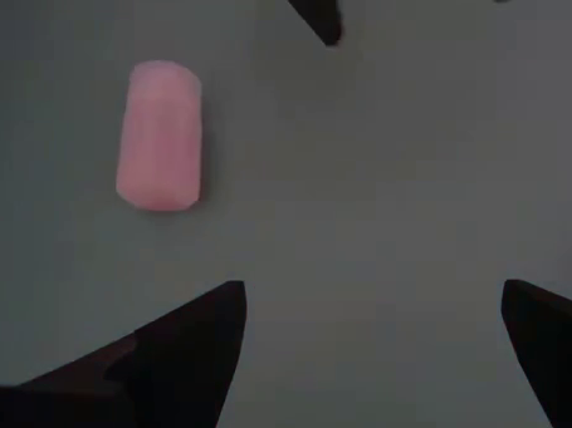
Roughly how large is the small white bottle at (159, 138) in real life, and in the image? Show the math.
Real size ≈ 6.7 cm
Edges: (157, 210), (163, 60)
Apparent size = sqrt((163 - 157)^2 + (210 - 60)^2) = 150 px
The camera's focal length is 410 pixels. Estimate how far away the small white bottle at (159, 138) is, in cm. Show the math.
Distance from the camera = focal length * real size / apparent size = 410 * 6.7 / 150 = 18.3 cm
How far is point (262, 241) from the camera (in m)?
0.18
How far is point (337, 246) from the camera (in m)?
0.18
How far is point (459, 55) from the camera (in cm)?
21.5
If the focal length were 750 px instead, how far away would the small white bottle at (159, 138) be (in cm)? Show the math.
Distance from the camera = focal length * real size / apparent size = 750 * 6.7 / 150 = 33.5 cm
